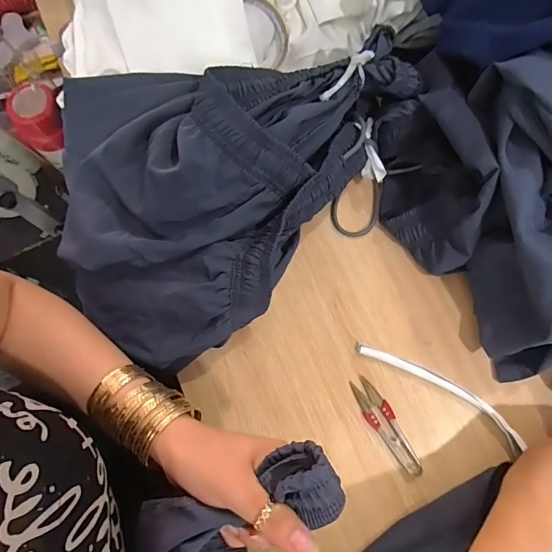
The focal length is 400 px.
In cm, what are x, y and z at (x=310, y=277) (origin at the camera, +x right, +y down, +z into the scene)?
(3.8, 0.2, 43.3)

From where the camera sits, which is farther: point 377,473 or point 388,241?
point 388,241

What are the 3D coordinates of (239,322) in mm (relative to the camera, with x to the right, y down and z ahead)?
(-35, 45, 383)

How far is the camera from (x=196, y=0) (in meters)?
0.401

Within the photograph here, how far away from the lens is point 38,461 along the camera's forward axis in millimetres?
208

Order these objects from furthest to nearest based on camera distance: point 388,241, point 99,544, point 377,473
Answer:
point 388,241 → point 377,473 → point 99,544

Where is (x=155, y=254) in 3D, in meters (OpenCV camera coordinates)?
(-0.114, -0.020, 0.374)

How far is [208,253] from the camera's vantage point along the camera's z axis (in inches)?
14.59

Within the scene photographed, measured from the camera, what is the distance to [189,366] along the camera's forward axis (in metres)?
0.414

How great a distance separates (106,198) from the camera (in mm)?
392

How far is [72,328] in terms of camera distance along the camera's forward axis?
1.102ft

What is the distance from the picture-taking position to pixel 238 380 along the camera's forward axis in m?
0.410

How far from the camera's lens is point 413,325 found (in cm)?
41.7

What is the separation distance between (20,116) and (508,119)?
2.395ft

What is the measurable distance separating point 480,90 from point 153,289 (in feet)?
1.141

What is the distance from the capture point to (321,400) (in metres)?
0.404

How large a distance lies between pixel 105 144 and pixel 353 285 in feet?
0.946

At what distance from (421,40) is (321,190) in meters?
0.231

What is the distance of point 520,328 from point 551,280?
5.9cm

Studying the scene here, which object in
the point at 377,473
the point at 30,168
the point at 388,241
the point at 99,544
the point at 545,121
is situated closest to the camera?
the point at 99,544

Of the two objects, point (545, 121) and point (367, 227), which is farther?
point (367, 227)

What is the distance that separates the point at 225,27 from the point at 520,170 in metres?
0.313
